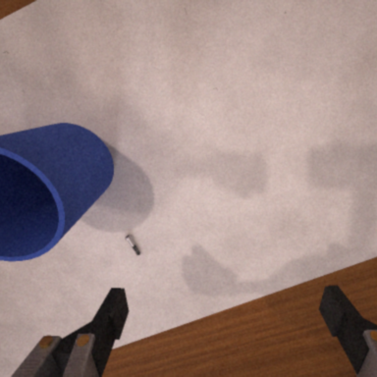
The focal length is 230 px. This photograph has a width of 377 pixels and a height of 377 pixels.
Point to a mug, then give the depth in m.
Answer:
(18, 198), 0.178 m

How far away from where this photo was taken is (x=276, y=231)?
8.65 inches

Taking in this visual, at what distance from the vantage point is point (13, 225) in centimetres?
16.0

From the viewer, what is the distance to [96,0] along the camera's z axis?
0.158m

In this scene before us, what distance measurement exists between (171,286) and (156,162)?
0.134 meters

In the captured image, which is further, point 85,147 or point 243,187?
point 243,187

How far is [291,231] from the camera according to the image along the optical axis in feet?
0.719

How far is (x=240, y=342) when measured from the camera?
27.9 cm

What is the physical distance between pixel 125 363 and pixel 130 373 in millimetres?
22

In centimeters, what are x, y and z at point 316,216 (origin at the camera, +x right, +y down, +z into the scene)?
(12.3, 2.7, 21.3)

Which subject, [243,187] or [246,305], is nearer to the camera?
[243,187]

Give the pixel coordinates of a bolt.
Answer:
[133, 245]

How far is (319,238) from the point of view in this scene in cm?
22.2

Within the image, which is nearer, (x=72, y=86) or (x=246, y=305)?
(x=72, y=86)

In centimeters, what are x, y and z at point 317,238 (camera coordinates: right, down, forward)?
(12.9, 5.0, 22.2)

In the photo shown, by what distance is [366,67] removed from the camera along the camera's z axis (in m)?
0.165

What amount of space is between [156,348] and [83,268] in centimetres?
13.6

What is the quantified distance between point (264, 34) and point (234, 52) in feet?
0.078

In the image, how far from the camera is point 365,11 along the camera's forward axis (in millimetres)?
152
